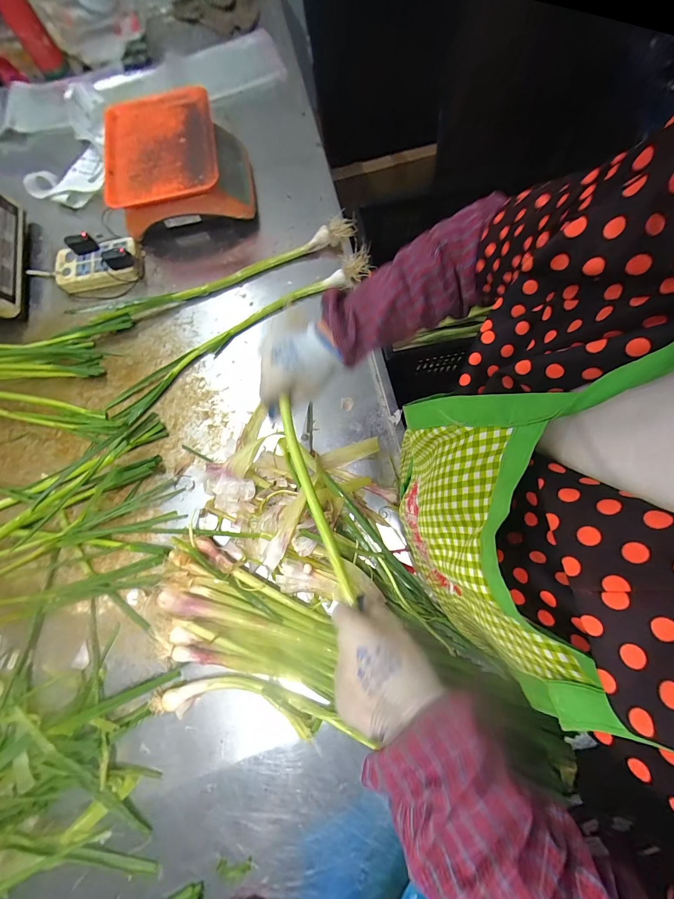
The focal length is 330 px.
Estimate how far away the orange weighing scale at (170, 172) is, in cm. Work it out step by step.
Endpoints: (140, 98), (140, 239)
Actual size ≈ 31.7 cm
Apparent size = 239 − 98 = 141 px
Depth = focal length × actual size ÷ apparent size = 330 × 31.7 ÷ 141 = 74.2 cm
